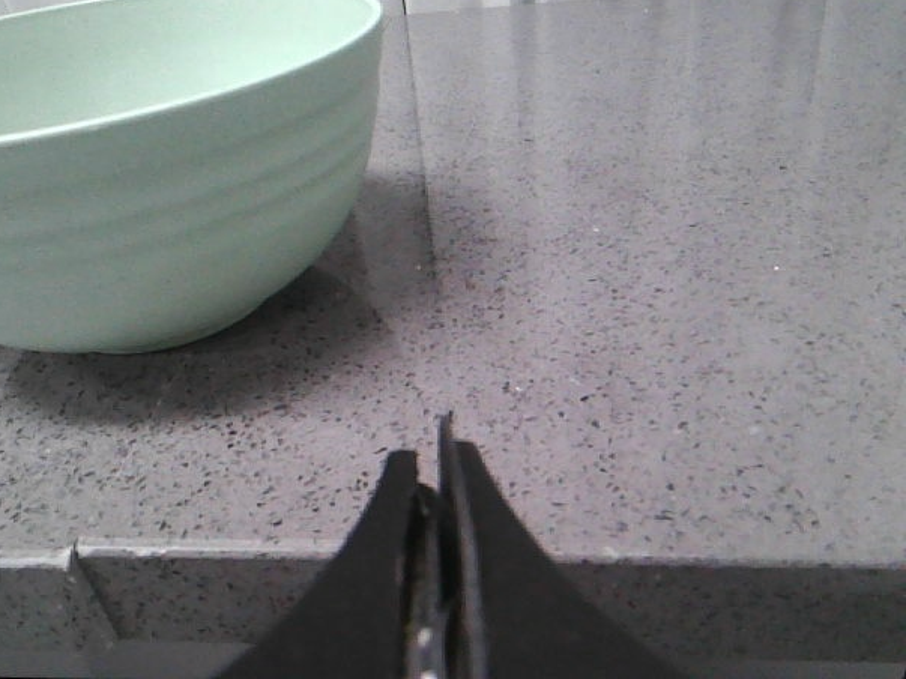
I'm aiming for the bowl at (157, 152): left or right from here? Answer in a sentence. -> Pretty sure it's left.
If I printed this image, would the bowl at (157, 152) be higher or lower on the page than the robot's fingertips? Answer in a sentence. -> The bowl at (157, 152) is higher in the image.
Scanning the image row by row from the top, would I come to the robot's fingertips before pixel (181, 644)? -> Yes.
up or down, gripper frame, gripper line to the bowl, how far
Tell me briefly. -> Should be 41 mm up.
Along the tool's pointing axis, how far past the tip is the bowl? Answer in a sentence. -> It's 83 mm.
